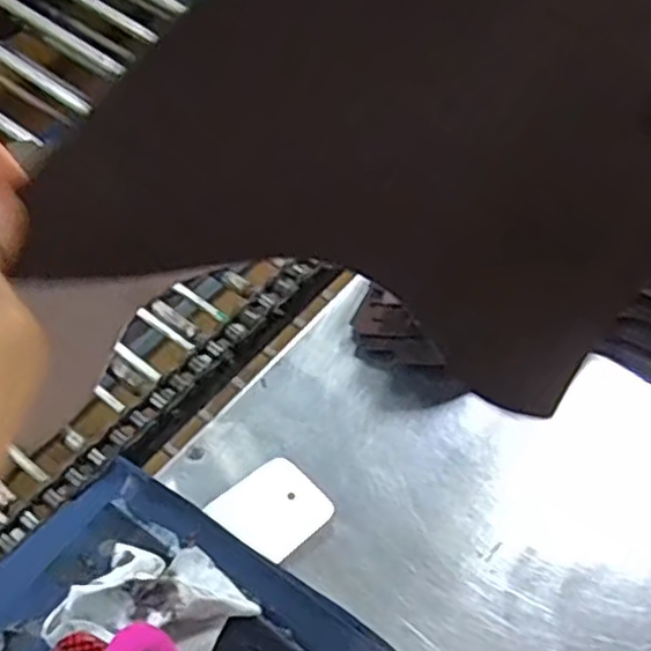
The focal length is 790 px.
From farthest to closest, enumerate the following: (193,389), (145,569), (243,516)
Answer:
(193,389), (243,516), (145,569)

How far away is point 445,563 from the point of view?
1.521ft

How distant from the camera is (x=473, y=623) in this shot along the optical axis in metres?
0.444

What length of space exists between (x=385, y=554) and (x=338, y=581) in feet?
0.111

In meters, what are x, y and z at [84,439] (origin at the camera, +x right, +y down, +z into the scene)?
(-0.156, 0.075, 0.493)

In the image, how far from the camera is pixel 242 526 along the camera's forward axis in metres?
0.452

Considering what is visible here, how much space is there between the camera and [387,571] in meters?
0.457

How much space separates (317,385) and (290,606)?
5.92 inches

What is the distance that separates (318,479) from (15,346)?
34.6 cm

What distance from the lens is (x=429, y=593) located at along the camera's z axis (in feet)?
1.481

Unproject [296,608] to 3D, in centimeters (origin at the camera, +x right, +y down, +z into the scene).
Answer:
(-1.6, 15.8, 42.9)

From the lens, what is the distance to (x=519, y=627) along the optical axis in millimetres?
448

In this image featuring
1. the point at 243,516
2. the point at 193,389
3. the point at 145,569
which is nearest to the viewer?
the point at 145,569

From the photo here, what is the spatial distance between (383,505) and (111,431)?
0.590ft

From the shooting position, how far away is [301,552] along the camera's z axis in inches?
17.77

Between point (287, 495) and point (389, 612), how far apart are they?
0.088m

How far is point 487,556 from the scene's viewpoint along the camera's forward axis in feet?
1.532

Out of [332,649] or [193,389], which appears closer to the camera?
[332,649]

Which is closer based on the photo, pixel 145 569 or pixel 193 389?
pixel 145 569

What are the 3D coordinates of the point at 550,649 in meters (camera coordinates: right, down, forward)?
(0.123, 0.179, 0.443)

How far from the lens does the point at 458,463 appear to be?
50.3 centimetres

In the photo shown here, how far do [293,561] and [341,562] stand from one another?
1.14 inches

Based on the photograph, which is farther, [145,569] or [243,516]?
[243,516]
